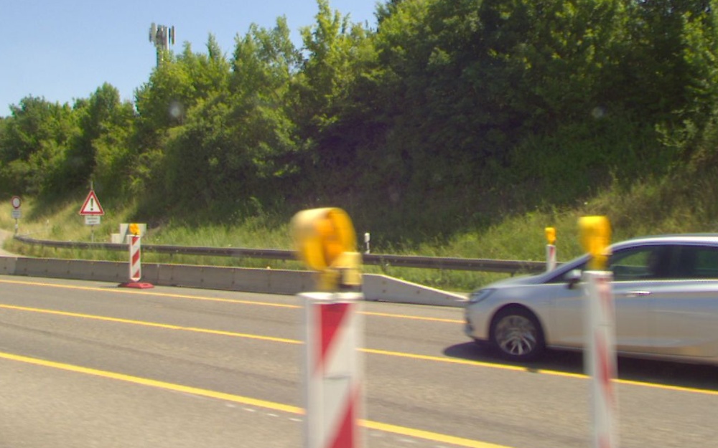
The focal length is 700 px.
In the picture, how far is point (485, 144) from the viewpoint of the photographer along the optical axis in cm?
2574

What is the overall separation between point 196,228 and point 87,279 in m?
12.9

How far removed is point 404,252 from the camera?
23.1 meters

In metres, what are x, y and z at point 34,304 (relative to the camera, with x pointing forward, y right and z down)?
(13.31, -6.23, 1.48)

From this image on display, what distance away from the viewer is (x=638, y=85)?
2479 cm

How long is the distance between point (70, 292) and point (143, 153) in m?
34.2

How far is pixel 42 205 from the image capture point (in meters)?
66.3

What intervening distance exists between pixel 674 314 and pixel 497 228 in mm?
15478

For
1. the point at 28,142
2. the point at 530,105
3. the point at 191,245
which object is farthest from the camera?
the point at 28,142

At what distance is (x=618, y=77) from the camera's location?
951 inches

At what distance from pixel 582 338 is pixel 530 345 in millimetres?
618

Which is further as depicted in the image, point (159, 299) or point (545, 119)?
point (545, 119)

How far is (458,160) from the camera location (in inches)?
1040

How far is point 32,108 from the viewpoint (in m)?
77.0

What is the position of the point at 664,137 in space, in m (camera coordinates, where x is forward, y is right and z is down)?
(23.22, 9.88, -2.69)

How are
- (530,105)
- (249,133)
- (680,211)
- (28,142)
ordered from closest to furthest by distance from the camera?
(680,211) → (530,105) → (249,133) → (28,142)

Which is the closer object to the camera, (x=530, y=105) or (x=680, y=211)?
(x=680, y=211)

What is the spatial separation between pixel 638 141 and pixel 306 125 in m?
14.5

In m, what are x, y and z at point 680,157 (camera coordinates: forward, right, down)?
(22.57, 10.09, -2.03)

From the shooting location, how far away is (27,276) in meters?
20.0

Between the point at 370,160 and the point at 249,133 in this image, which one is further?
the point at 249,133

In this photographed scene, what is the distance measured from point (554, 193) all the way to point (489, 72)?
472 centimetres

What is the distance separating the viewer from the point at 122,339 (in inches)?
371
